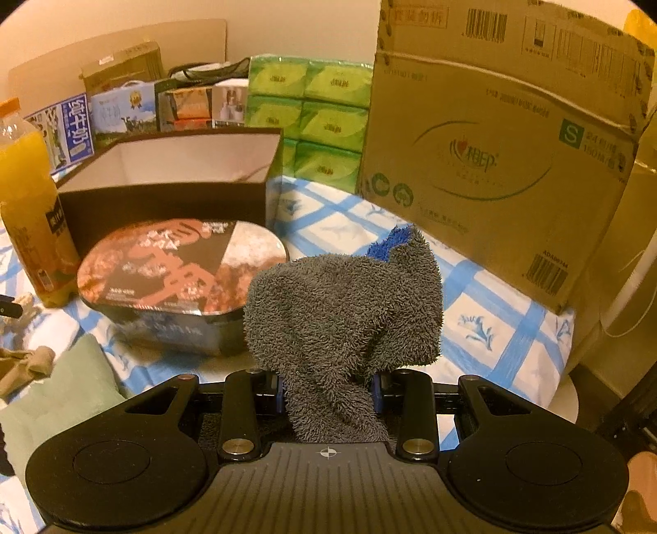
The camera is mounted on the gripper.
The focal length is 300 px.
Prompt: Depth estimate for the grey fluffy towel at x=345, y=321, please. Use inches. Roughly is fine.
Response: around 4 inches

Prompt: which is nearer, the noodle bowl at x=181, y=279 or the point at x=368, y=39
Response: the noodle bowl at x=181, y=279

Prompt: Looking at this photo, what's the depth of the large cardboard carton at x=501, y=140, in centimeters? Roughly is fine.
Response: around 31 centimeters

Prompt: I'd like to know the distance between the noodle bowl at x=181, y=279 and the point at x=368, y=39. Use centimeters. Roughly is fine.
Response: around 114 centimeters

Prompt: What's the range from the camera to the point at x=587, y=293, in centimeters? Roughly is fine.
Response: around 36 centimeters

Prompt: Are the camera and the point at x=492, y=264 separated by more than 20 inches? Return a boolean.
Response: false

